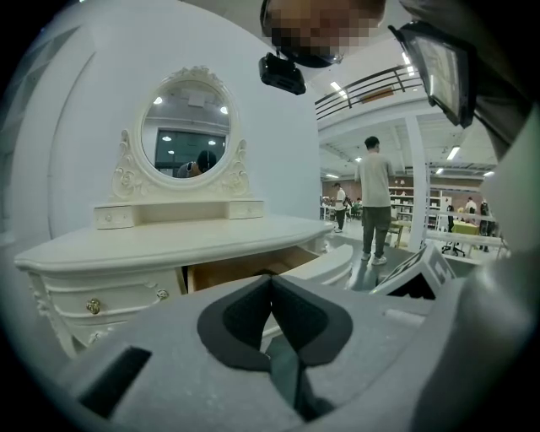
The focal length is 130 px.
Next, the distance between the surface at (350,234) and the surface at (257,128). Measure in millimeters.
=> I get 3484 mm.
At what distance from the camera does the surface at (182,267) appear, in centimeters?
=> 21.2 cm from the camera.
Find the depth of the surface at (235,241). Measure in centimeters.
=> Somewhere near 25.8 cm.
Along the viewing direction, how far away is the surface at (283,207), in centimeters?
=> Looks like 85.5 cm.
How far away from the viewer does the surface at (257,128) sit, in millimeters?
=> The surface at (257,128) sits about 692 mm away.
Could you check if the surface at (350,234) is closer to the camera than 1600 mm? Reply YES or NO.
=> NO
